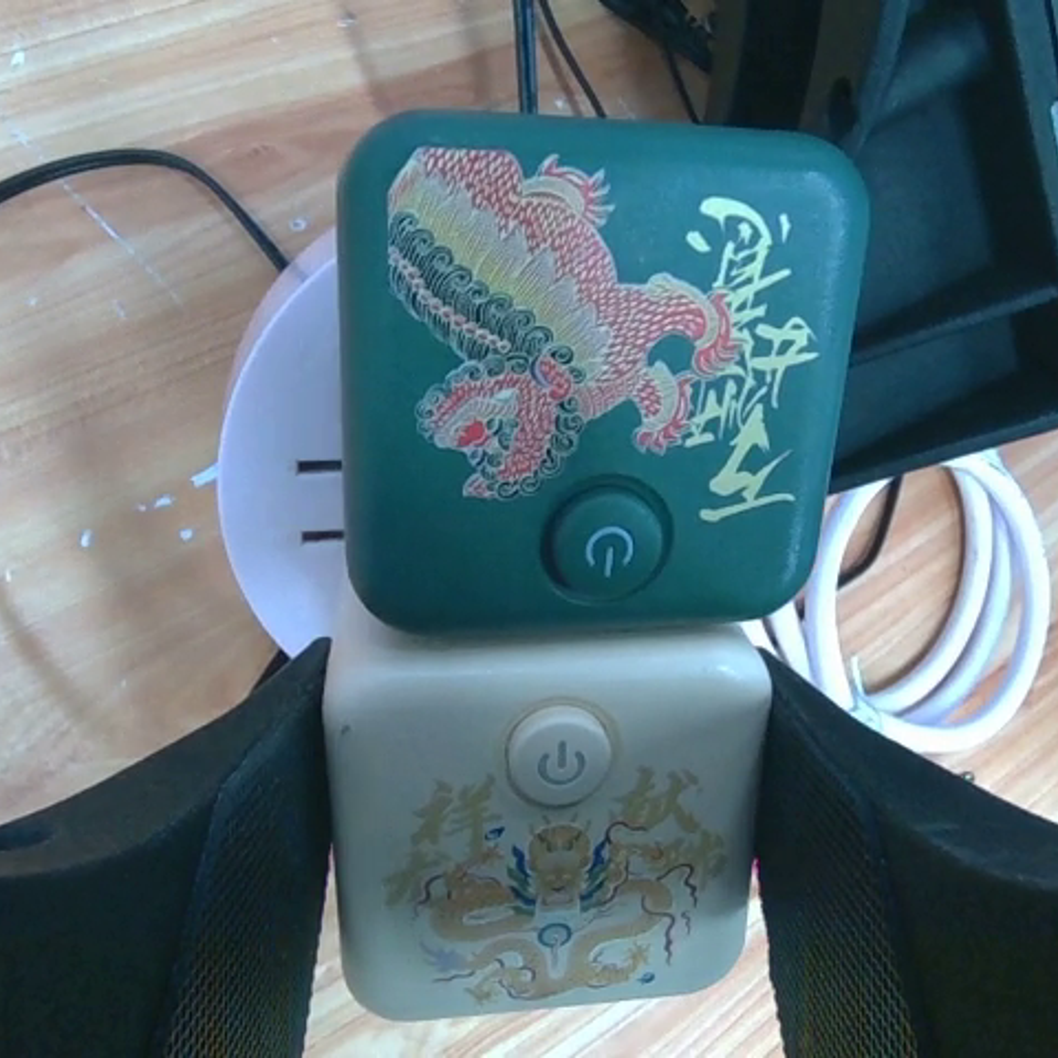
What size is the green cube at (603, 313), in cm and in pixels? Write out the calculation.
Physical span ≈ 5.3 cm
Edge pixels: (603, 122), (603, 627)
Span in the image = 627 - 122 = 505 px
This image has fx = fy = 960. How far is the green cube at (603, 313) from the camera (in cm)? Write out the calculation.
Distance = focal length * physical span / span in the image = 960 * 5.3 / 505 = 10.1 cm
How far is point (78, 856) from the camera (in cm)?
6.5
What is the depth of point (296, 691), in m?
0.117
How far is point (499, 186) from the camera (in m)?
0.091
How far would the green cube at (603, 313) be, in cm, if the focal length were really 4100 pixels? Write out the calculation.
Distance = focal length * physical span / span in the image = 4100 * 5.3 / 505 = 43.0 cm
